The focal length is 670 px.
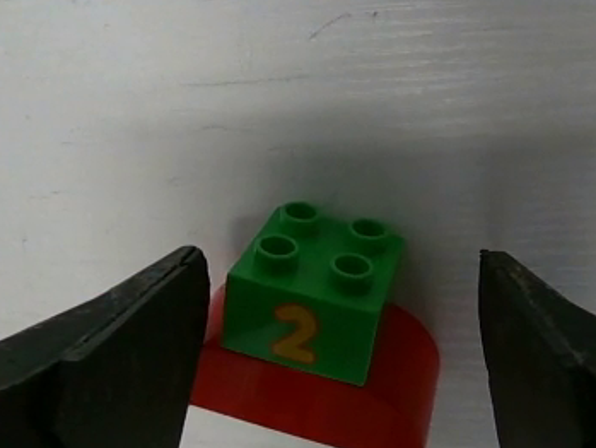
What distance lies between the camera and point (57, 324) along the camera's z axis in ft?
0.341

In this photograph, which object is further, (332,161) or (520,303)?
(332,161)

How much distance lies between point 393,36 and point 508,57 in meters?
0.024

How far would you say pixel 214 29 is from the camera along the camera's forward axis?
0.484ft

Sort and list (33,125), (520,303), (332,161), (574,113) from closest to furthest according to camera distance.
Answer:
1. (520,303)
2. (574,113)
3. (332,161)
4. (33,125)

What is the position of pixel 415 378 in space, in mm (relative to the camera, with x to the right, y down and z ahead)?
(27, 35, 150)

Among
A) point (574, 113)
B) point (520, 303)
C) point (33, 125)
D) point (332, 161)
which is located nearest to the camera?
point (520, 303)

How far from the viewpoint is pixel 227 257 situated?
0.574 ft

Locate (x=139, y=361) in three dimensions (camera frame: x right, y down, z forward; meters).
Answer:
(-0.025, 0.022, 0.110)

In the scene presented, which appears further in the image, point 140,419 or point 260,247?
point 260,247

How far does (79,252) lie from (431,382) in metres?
0.101

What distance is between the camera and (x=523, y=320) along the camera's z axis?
0.102 m

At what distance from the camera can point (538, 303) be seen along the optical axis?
10.5cm

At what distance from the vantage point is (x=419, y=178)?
149 millimetres

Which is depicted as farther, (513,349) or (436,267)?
(436,267)

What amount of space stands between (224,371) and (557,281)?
0.252 ft

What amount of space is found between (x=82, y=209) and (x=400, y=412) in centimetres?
9.8

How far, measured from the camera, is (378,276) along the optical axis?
0.460 feet

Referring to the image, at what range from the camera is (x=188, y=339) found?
138 millimetres

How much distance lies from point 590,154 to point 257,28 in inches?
2.99

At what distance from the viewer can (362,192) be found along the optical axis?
0.155 m

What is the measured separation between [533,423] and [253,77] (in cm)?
9.3

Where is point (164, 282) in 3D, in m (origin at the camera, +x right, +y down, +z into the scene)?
(-0.024, 0.010, 0.124)
